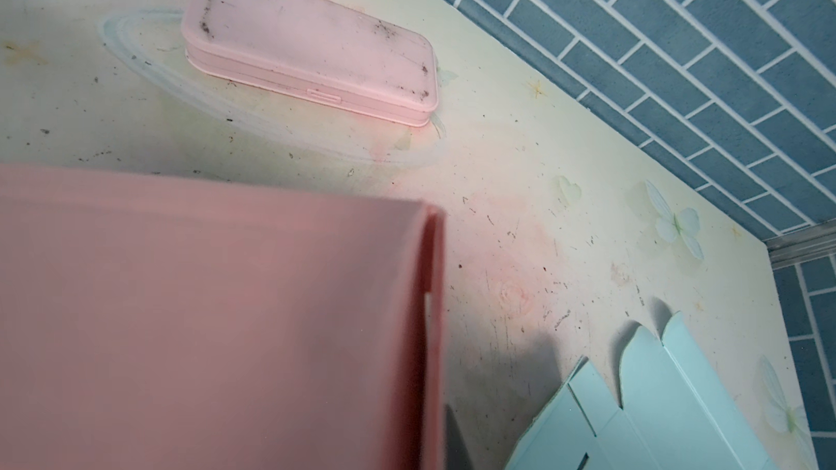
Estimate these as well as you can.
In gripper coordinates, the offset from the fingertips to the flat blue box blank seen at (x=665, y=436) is 231 mm right, 222 mm down and 142 mm forward.
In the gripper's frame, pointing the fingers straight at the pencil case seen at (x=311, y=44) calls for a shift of 84 mm left and 82 mm up.
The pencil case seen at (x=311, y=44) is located 282 mm from the end effector's fingertips.
